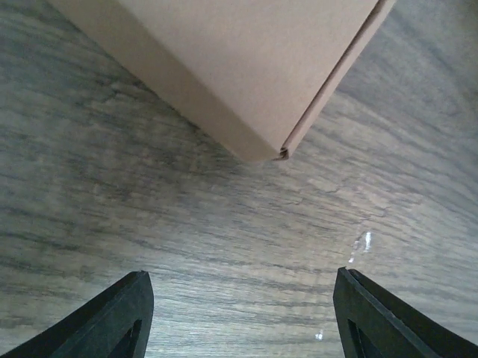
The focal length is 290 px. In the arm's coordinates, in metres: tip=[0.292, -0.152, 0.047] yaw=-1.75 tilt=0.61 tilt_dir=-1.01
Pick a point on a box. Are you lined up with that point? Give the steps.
Box: at (251, 68)
Where the gripper would land, going straight down: (201, 256)
Gap right in the image ~ 0.009 m
Gap up in the image ~ 0.075 m
Image right, in the arm's axes = (cos(yaw), sin(yaw)) = (cos(-1.75), sin(-1.75)) = (-0.178, -0.984)
Image up, in the arm's axes = (-sin(yaw), cos(yaw)) = (0.984, -0.178)
Move = gap right * image right + gap up * image up = 0.009 * (-0.178, -0.984) + 0.075 * (0.984, -0.178) = (0.072, -0.022) m
New position = tip + move = (0.292, -0.152) + (0.072, -0.022) = (0.364, -0.174) m
Distance to move = sqrt(0.072**2 + (-0.022)**2) = 0.075 m
Lined up (within 0.02 m)? 0.075 >= 0.02, so no
